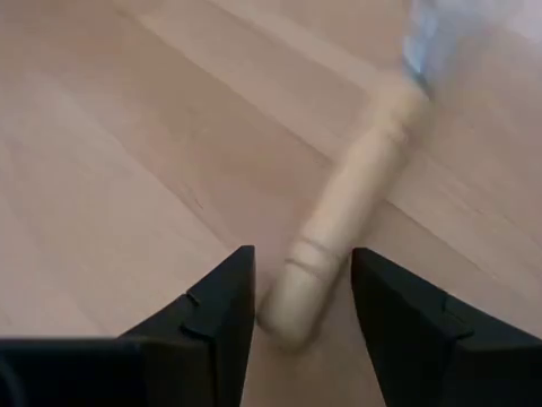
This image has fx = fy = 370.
From where the picture was taken, point x=399, y=339 is about 2.9 inches away.
The distance between the camera and point x=184, y=300 comes out to 2.9 inches.
The camera is separated from point x=392, y=35 by 6.0 inches.
